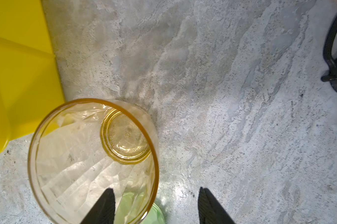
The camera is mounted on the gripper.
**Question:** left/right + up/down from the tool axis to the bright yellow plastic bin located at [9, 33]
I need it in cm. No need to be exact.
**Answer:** 11cm to the left / 7cm up

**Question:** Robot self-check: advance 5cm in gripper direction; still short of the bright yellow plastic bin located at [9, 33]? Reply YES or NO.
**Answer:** YES

